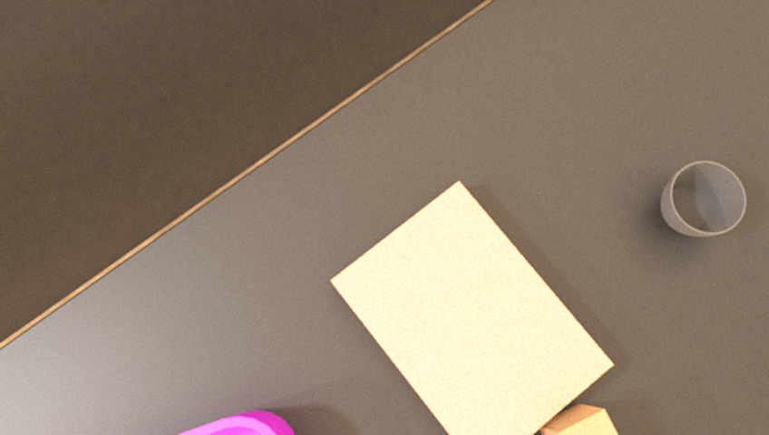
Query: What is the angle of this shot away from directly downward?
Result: Roughly 12 deg
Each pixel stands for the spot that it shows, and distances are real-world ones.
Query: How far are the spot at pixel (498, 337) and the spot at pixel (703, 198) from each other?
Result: Roughly 9.1 in
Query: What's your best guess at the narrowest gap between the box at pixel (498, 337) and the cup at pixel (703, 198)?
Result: Roughly 4.7 in
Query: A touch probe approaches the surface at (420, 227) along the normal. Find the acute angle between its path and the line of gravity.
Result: Roughly 0 deg
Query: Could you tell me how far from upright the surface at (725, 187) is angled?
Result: Roughly 10 deg
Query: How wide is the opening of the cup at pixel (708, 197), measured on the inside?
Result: Roughly 2.3 in
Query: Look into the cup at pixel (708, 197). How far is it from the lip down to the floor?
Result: Roughly 1.7 in
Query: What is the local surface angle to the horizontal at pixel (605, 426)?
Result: Roughly 0 deg
